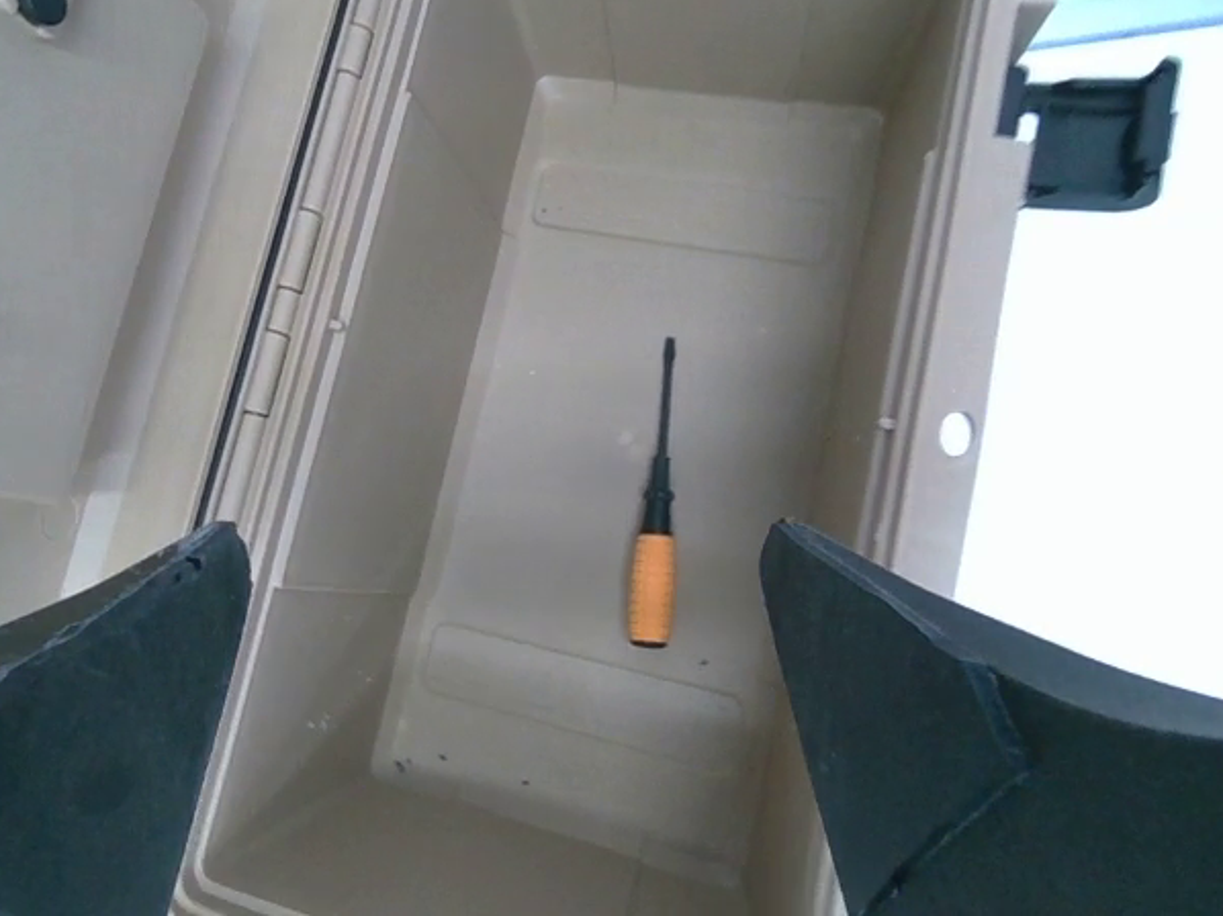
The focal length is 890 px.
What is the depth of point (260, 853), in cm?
34.2
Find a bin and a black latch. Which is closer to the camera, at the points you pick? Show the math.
Bin: pixel (927, 326), depth ≈ 28.9 cm
Black latch: pixel (1095, 129), depth ≈ 32.1 cm
Depths: 28.9 < 32.1
Closer: bin
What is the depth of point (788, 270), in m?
0.466
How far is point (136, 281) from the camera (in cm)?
30.1
